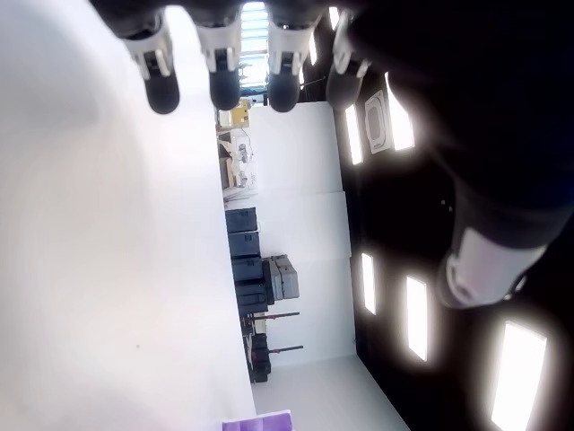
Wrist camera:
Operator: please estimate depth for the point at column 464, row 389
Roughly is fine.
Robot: 202 centimetres
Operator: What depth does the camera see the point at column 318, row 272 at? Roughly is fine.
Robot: 338 centimetres
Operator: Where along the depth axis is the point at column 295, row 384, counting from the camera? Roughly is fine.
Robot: 304 centimetres
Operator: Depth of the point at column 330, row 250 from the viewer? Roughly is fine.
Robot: 339 centimetres
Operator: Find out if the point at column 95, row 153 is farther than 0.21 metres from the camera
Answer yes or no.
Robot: no
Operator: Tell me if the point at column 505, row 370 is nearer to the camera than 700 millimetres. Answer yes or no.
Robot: no
